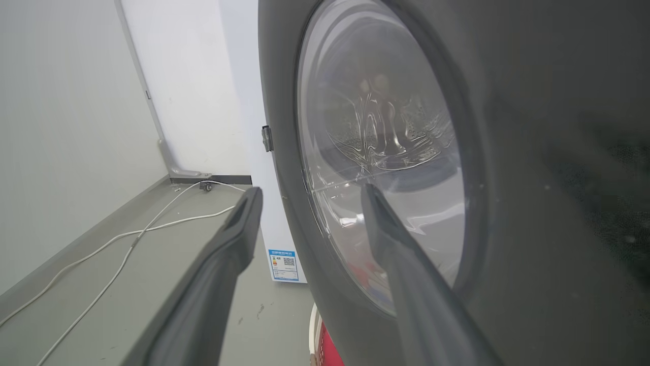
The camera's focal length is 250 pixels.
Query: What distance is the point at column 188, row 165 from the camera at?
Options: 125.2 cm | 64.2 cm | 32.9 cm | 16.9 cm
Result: 125.2 cm
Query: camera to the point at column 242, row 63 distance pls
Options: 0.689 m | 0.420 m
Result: 0.420 m
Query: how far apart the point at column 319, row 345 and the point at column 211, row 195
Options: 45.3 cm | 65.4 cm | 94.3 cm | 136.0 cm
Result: 94.3 cm
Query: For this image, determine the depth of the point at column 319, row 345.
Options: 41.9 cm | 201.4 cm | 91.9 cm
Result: 41.9 cm
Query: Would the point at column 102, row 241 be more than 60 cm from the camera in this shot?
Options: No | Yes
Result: Yes
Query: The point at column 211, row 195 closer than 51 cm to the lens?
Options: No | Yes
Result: No
